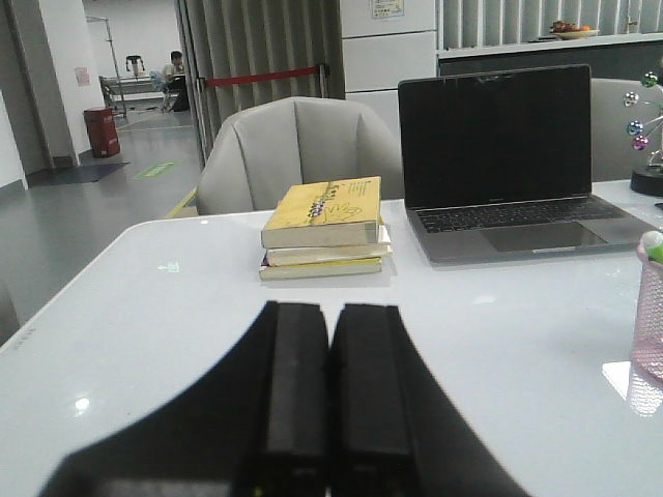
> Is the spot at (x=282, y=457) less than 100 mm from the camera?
Yes.
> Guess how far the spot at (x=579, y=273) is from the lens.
587 mm.
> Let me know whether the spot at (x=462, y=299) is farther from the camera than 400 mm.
Yes.
